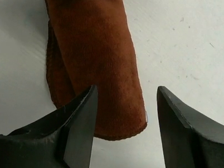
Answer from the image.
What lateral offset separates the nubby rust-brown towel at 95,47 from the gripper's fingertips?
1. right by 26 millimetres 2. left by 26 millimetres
2

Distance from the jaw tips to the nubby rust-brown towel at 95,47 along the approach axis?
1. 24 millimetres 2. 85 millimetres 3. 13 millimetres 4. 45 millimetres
4

